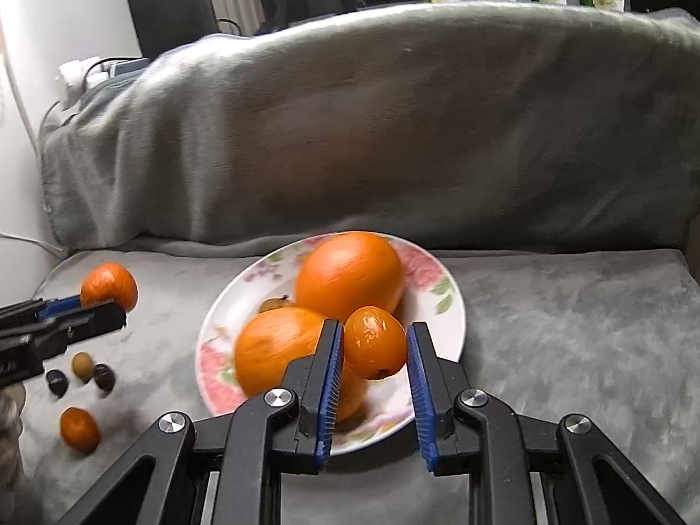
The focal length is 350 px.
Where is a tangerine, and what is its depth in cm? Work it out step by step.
Pixel: (354, 270)
Edges: (295, 290), (401, 263)
Span in the image = √((401 − 295)² + (290 − 263)²) = 109 px
Actual span ≈ 6.8 cm
Distance = focal length × actual span ÷ span in the image = 350 × 6.8 ÷ 109 = 21.8 cm
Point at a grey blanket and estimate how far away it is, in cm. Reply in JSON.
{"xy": [476, 125], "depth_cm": 22.3}
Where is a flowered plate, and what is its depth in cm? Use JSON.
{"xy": [432, 298], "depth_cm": 22.5}
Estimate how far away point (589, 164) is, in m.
0.214
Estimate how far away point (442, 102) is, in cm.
21.8
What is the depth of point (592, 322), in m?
0.200
